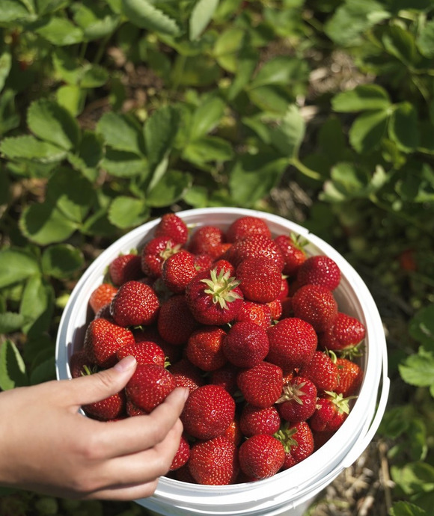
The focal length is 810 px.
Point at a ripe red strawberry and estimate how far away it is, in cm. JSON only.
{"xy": [214, 297], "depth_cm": 58.3}
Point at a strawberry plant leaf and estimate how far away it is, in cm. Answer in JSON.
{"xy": [361, 99], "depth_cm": 82.2}
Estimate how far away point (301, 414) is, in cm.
58.8
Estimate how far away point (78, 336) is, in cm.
65.7
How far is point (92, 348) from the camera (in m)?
0.60
